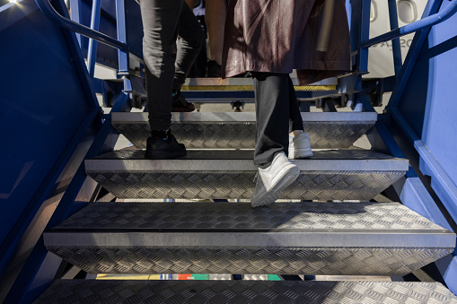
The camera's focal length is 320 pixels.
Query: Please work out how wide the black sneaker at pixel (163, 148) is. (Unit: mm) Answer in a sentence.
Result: From the image, the width of the black sneaker at pixel (163, 148) is estimated at 115 millimeters.
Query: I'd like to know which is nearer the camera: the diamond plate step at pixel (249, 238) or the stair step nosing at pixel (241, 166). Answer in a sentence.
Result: Measured from the camera, the closer of the diamond plate step at pixel (249, 238) and the stair step nosing at pixel (241, 166) is the diamond plate step.
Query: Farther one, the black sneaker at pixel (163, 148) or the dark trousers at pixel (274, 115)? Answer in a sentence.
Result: Of the black sneaker at pixel (163, 148) and the dark trousers at pixel (274, 115), the more distant from the viewpoint is the black sneaker.
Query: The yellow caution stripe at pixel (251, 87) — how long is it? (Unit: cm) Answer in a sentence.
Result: The longest visible dimension of the yellow caution stripe at pixel (251, 87) is 105.8 centimeters.
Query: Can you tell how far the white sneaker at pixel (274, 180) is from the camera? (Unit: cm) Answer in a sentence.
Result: The distance between the lens and the white sneaker at pixel (274, 180) is 117.8 centimeters.
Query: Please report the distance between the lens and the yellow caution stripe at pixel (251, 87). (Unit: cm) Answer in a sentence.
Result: In this image, the depth of the yellow caution stripe at pixel (251, 87) is roughly 215.8 centimeters.
